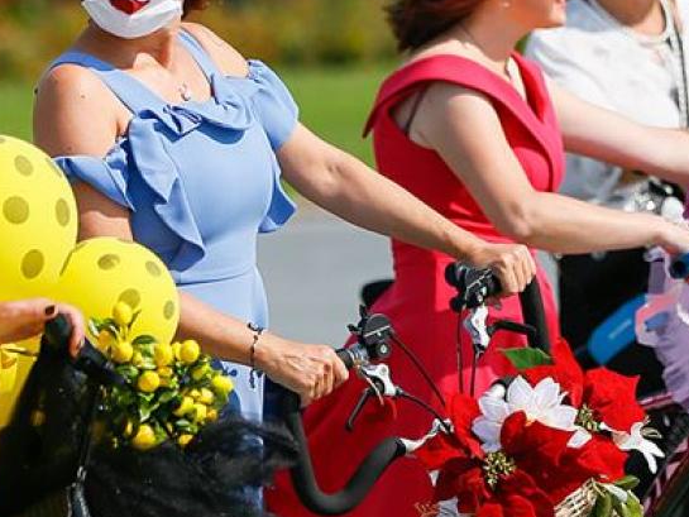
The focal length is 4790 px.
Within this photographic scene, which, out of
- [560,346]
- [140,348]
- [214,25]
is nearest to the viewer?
[140,348]

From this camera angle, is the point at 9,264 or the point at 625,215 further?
the point at 625,215

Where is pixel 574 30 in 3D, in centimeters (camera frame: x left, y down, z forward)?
(-54, -54, 1132)

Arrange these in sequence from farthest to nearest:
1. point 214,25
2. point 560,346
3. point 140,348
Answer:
point 214,25
point 560,346
point 140,348

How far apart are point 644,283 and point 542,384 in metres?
2.87

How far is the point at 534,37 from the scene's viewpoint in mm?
11189

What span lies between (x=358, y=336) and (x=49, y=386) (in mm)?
1314

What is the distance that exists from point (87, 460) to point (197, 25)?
2249mm

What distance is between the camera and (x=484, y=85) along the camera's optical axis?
364 inches

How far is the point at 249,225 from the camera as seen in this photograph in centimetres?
830

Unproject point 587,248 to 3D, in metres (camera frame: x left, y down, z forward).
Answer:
(-0.47, -0.02, 9.23)

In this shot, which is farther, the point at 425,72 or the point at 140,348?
the point at 425,72

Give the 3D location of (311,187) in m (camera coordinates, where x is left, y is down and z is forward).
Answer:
(0.06, -0.13, 8.90)

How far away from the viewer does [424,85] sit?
9.29m

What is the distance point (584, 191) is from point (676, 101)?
1.02 ft

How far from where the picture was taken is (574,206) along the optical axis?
30.2ft

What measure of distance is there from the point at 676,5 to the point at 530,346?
279 cm

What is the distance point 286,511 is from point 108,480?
2.12 meters

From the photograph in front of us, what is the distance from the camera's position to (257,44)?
52073mm

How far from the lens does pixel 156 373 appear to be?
6.97 metres

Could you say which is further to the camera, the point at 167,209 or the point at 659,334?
the point at 659,334

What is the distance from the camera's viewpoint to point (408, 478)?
9288 millimetres

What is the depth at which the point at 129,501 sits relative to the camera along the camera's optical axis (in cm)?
711
